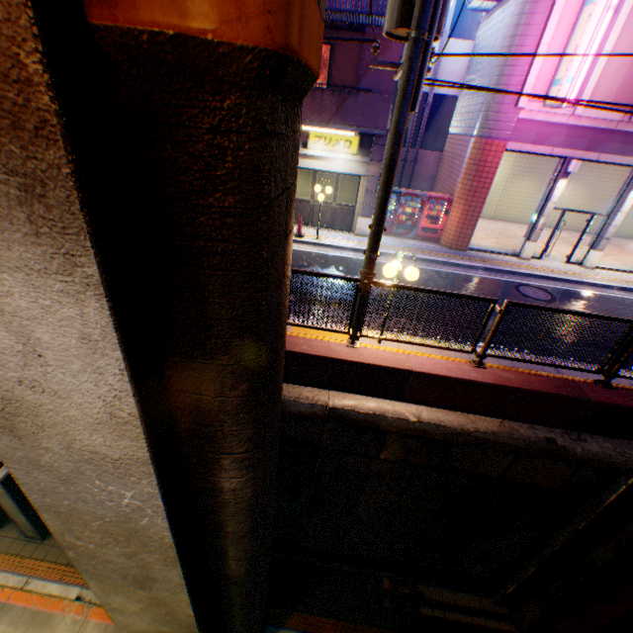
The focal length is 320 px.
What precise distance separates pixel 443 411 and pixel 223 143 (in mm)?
5630

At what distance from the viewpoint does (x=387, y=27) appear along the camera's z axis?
4250 millimetres

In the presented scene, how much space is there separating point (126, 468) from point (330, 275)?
12.6 ft

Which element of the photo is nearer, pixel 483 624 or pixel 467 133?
pixel 483 624

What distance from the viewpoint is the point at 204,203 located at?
73.2 inches

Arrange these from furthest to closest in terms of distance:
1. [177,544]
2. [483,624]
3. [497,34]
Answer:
1. [497,34]
2. [483,624]
3. [177,544]

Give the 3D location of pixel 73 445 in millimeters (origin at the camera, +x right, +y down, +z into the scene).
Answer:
(-2038, 1083, 2656)

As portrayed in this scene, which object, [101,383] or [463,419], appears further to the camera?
[463,419]

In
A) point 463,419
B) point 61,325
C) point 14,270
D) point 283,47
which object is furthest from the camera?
point 463,419

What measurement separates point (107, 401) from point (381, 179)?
4214 mm

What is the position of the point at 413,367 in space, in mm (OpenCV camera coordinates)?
(1707, 893, 5547)

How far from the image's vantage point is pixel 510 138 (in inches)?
483

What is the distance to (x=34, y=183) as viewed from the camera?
151cm

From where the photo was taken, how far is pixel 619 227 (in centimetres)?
2017

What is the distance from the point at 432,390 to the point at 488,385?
908 millimetres

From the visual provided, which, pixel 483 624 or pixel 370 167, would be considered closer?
pixel 483 624

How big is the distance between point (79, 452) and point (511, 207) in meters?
24.2

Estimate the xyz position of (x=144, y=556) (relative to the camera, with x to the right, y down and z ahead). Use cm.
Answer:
(-201, 281, 371)

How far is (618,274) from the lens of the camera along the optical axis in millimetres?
14297

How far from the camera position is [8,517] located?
8.98 meters

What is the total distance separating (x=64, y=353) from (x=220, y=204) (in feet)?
4.72

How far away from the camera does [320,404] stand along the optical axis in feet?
18.5

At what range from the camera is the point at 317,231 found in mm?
13672
